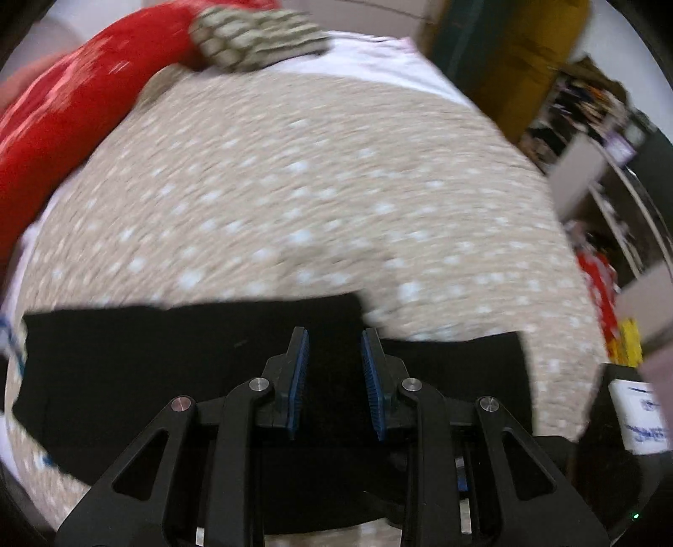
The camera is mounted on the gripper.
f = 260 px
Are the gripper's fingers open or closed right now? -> The gripper is open, with a gap between its two fingers.
camera distance: the point at [539, 279] less than the point at [135, 229]? Yes or no? -> No.
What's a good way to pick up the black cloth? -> Pinch a raised fold and lift gently.
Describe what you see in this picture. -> A gripper is held over a bed with a beige spotted cover and black cloth lying on it, with something red and a patterned pillow or folded cloth at the far end and cluttered shelves to the right.
From the camera's point of view, is the point at [482, 423] or the beige dotted quilt at [319, 197] farther away? -> The beige dotted quilt at [319, 197].
For my depth test, please say which of the point at [229, 121] and the black pants at [125, 370] is the farther object. -> The point at [229, 121].
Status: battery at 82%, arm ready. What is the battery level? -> 82%
